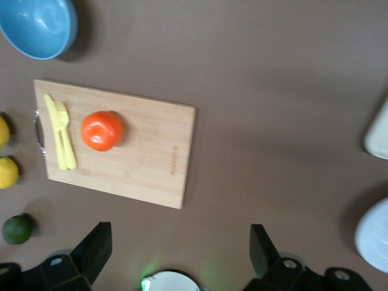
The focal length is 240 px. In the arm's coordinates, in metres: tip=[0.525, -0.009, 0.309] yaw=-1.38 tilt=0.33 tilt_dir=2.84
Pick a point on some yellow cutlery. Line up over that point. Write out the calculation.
Yellow cutlery: at (63, 131)
Spot straight below the gripper: (216, 119)
Gap right in the image ≈ -0.322 m
Gap up in the image ≈ -0.027 m
Image right, in the arm's axes = (cos(yaw), sin(yaw)) = (cos(-1.38), sin(-1.38)) = (0.190, -0.982)
Image up, in the arm's axes = (-sin(yaw), cos(yaw)) = (0.982, 0.190)
Move = gap right × image right + gap up × image up = -0.322 × (0.190, -0.982) + (-0.027) × (0.982, 0.190) = (-0.088, 0.311) m
Target = tip + move = (0.525, -0.009) + (-0.088, 0.311) = (0.437, 0.302) m
Length of the move = √((-0.088)² + 0.311²) = 0.323 m
Lined up already (within 0.02 m)? 0.323 ≥ 0.02, so no
